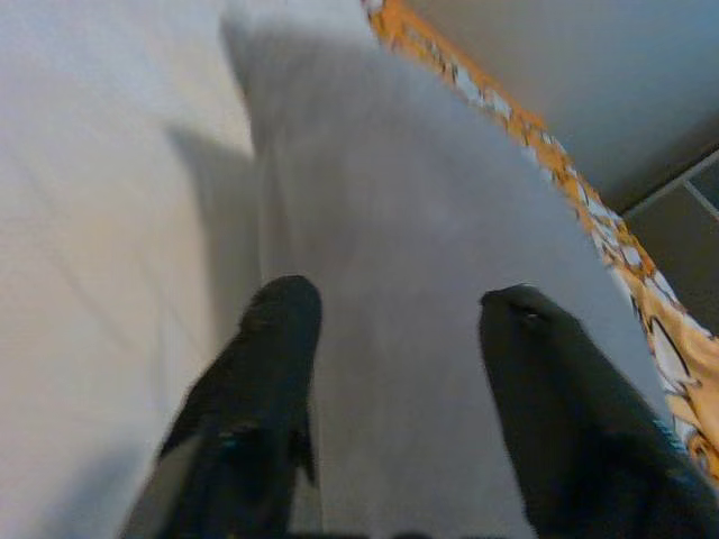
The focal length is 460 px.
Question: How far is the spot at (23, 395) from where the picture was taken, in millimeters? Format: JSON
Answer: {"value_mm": 186}

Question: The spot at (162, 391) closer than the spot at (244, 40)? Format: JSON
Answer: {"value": true}

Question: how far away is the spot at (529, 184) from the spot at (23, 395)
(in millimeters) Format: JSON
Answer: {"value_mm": 238}

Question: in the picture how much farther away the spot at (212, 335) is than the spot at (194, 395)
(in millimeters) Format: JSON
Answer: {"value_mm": 189}

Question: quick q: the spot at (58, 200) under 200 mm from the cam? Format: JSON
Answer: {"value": false}

